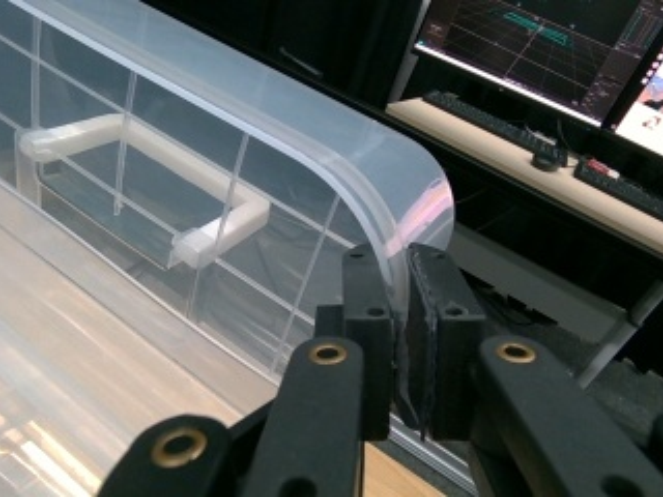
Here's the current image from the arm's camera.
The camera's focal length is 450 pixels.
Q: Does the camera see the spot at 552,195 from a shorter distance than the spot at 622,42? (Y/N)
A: Y.
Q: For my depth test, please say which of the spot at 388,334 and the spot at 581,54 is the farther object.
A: spot at 581,54
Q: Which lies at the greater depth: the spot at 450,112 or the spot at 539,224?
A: spot at 539,224
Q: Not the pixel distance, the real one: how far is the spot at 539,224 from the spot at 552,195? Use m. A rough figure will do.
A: 0.87
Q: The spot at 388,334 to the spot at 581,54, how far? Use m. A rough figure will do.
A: 1.47
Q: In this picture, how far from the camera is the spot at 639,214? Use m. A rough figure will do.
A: 1.03
